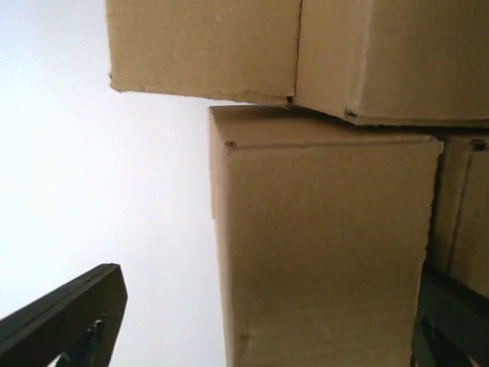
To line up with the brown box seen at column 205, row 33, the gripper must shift left.
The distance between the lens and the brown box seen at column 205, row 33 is ten centimetres.
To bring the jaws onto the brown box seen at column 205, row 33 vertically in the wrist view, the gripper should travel seven centimetres up.
